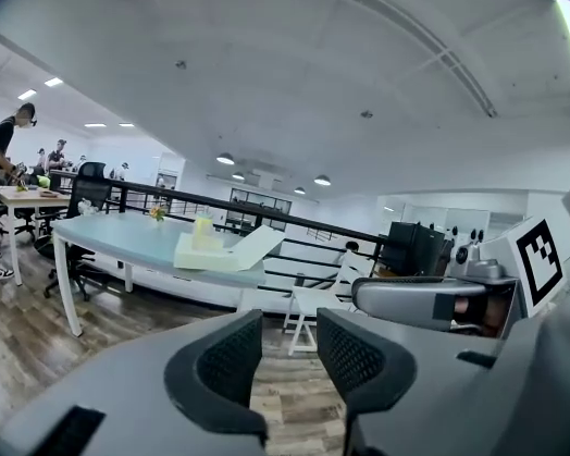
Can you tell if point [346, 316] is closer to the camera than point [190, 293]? yes
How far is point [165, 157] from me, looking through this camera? 4.97 meters
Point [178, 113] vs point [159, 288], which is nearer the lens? point [159, 288]
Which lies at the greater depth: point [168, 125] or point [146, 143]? point [146, 143]
